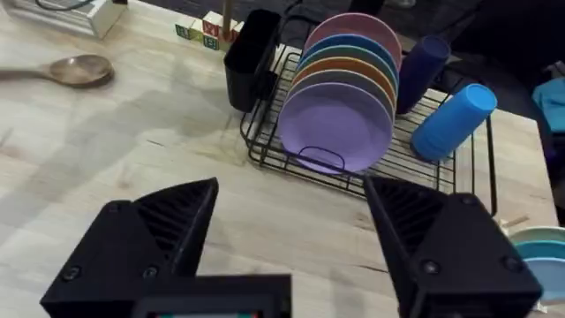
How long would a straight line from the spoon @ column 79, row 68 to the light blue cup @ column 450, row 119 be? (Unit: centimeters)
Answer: 64.2 cm
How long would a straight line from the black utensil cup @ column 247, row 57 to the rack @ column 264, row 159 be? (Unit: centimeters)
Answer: 17.7 cm
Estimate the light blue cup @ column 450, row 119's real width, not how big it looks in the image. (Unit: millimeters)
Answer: 68 mm
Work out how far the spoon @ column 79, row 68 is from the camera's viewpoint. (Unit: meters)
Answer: 0.576 m
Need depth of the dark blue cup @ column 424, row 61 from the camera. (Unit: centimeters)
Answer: 53.0 cm
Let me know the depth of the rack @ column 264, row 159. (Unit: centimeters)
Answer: 55.1 cm
